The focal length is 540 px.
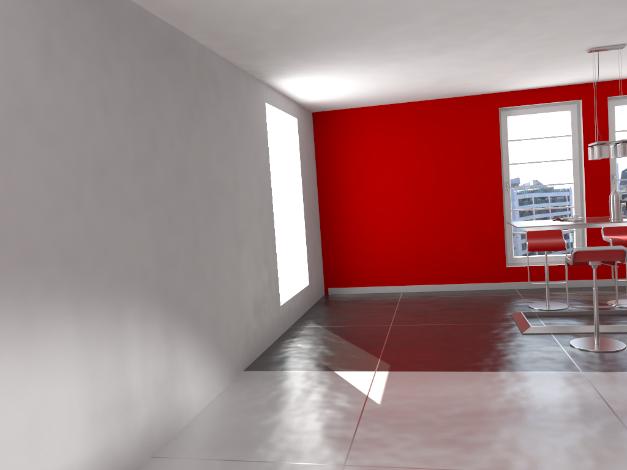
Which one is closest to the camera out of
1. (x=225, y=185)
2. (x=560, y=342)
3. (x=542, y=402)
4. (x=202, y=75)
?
(x=542, y=402)

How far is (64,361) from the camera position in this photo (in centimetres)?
241

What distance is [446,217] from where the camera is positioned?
7368mm

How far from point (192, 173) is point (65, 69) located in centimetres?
134

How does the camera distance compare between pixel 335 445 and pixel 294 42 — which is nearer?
pixel 335 445

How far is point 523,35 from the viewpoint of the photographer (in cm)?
445

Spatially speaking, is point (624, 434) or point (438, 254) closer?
point (624, 434)

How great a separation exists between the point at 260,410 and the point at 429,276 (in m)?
4.34

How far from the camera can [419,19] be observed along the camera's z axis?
12.6ft

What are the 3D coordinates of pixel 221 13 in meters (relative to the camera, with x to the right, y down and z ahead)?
(-0.58, -1.40, 3.43)

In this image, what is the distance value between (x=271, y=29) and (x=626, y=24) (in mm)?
2843

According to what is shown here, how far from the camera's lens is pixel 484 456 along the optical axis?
9.22ft

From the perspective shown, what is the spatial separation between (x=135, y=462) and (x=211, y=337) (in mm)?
1163

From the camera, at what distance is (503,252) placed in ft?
23.8

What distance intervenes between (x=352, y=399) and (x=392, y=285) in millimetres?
3999

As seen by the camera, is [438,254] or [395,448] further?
[438,254]

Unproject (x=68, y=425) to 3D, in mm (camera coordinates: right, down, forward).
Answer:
(-1088, 846, 2415)

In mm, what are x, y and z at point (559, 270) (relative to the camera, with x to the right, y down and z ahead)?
(3225, 461, 7105)

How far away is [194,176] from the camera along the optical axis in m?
3.81

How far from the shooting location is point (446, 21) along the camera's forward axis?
12.9ft

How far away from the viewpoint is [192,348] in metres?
3.64

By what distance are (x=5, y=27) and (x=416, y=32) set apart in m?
2.92

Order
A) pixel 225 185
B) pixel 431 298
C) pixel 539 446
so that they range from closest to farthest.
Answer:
1. pixel 539 446
2. pixel 225 185
3. pixel 431 298
